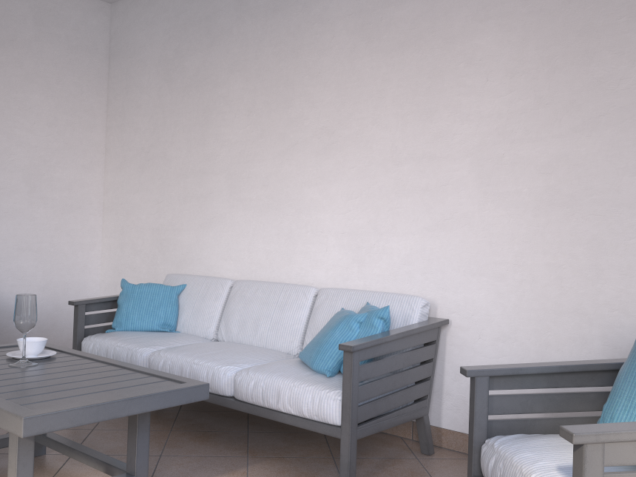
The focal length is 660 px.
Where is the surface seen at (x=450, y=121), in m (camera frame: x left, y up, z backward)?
(-0.67, 0.59, -3.33)

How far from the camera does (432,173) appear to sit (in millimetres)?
3386

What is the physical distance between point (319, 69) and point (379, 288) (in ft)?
4.44

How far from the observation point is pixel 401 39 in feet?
11.6

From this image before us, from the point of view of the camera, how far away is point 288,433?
3.44 metres

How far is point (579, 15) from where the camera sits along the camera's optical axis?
2.94 metres

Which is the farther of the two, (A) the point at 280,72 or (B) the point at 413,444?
(A) the point at 280,72

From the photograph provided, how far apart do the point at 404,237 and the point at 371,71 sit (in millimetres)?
952

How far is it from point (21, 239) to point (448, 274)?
126 inches

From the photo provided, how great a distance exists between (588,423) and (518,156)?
51.2 inches

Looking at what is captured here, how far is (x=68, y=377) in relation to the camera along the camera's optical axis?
243 cm

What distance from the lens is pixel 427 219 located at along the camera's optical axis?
340 cm

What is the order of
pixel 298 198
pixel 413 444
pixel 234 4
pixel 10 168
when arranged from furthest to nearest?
pixel 10 168
pixel 234 4
pixel 298 198
pixel 413 444

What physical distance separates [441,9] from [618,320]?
1.75 metres

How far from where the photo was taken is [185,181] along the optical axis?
4633mm

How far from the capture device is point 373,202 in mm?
3613

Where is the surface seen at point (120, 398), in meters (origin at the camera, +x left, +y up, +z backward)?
(0.64, -0.52, -2.12)

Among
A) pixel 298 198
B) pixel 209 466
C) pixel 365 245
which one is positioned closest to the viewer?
pixel 209 466

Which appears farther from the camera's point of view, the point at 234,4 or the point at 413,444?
the point at 234,4

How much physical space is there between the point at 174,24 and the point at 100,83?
914 mm

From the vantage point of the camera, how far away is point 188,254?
181 inches

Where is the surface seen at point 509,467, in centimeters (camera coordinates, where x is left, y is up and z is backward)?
(-56, -67, -195)

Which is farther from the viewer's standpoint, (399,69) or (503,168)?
(399,69)
